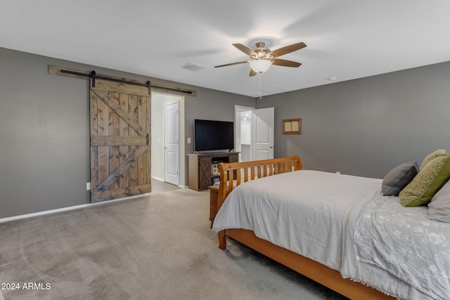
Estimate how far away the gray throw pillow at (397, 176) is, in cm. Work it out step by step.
Edges: (414, 161), (383, 195)
True span ~ 39.3 cm
Span in pixels = sqrt((414 - 383)**2 + (195 - 161)**2) = 46 px
Focal length ~ 210 px
Distance from the camera = focal length * true span / span in pixels = 210 * 39.3 / 46 = 179.4 cm
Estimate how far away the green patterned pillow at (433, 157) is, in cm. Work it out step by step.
Edges: (419, 169), (448, 153)
True span ~ 31.3 cm
Span in pixels = sqrt((448 - 419)**2 + (169 - 153)**2) = 33 px
Distance from the camera = focal length * true span / span in pixels = 210 * 31.3 / 33 = 199.2 cm
